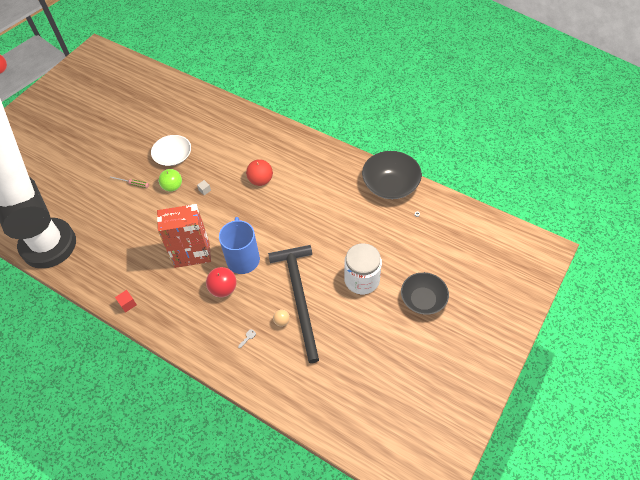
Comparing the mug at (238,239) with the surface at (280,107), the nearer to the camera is the mug at (238,239).
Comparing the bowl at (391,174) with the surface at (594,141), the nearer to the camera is the bowl at (391,174).
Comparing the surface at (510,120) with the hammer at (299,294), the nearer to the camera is the hammer at (299,294).
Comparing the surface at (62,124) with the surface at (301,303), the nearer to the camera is the surface at (301,303).
